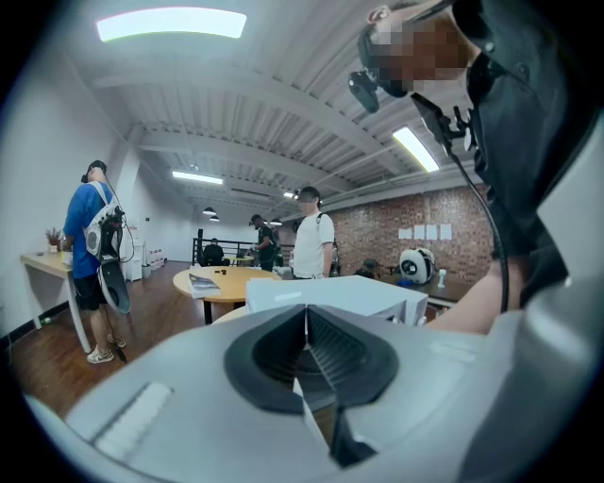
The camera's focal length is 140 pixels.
Relative to the camera, the spot at pixel (243,201) sits at a depth of 15 ft.
The camera's distance to the spot at pixel (218,165) comes out to 10 ft.
The distance from the camera to the spot at pixel (317,174) is 11 ft.
The depth of the spot at pixel (275,137) is 7 ft.
The camera sees the spot at pixel (378,266) at a depth of 11 ft.
